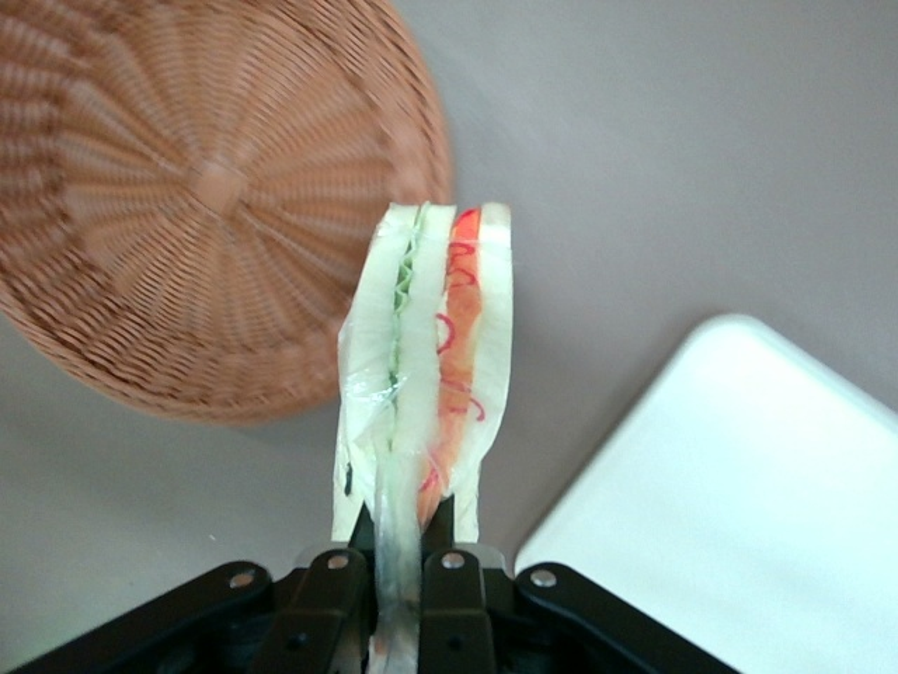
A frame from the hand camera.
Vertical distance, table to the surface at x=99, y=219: 1.8 cm
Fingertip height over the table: 22.9 cm
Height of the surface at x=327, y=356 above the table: 3.8 cm
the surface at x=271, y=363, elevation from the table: 2.9 cm
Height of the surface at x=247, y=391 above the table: 4.6 cm
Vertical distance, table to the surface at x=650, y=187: 0.0 cm
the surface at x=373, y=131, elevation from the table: 1.7 cm
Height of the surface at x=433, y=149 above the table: 5.5 cm
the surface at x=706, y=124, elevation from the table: 0.0 cm
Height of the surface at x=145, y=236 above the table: 1.7 cm
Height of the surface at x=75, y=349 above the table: 5.5 cm
